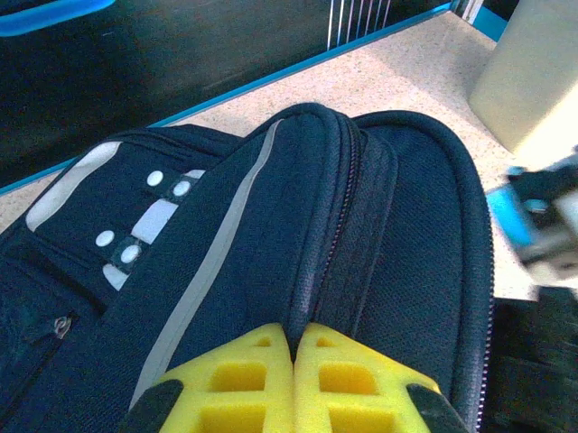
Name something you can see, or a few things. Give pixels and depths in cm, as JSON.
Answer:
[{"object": "bag", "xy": [272, 207], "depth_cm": 12.1}]

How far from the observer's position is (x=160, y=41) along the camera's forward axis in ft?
1.287

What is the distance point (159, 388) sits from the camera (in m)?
0.061

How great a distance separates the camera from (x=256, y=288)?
0.360 ft

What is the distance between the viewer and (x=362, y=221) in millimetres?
106

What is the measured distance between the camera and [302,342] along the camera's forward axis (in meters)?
0.078

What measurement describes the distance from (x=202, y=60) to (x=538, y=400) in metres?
0.460

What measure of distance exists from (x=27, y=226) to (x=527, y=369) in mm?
352

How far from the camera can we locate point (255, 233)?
124mm

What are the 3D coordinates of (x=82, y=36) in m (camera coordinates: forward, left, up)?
(0.346, 0.206, 0.179)

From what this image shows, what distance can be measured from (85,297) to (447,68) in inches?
21.21

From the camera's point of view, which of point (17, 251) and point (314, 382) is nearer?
point (314, 382)

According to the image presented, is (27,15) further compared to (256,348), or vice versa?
(27,15)

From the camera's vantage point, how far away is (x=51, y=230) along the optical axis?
294mm

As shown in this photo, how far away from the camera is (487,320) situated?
3.44 inches

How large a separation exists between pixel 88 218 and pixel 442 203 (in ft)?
0.962

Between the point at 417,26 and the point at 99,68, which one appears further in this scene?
the point at 417,26

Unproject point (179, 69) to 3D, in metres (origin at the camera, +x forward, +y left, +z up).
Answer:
(0.430, 0.135, 0.181)
